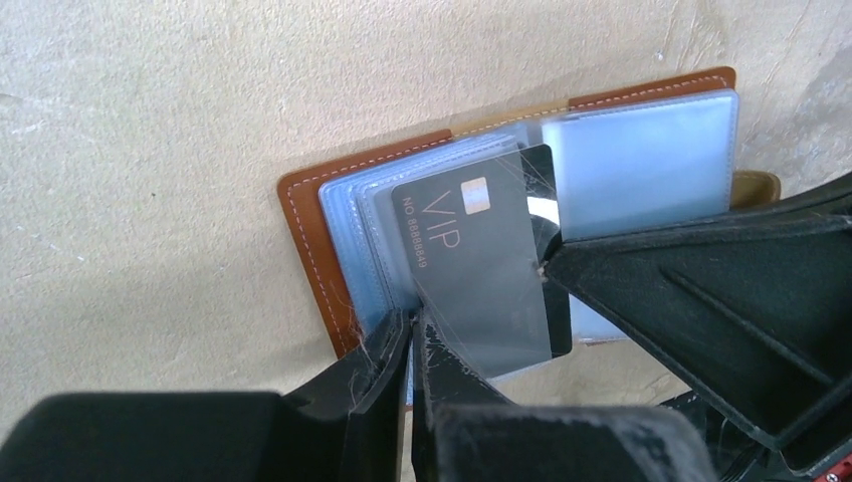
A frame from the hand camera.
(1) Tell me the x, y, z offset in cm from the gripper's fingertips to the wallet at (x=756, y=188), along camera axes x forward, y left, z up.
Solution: [4.8, -15.7, 5.1]
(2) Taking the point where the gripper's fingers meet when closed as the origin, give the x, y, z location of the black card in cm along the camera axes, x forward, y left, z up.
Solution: [-0.4, -1.8, 3.7]
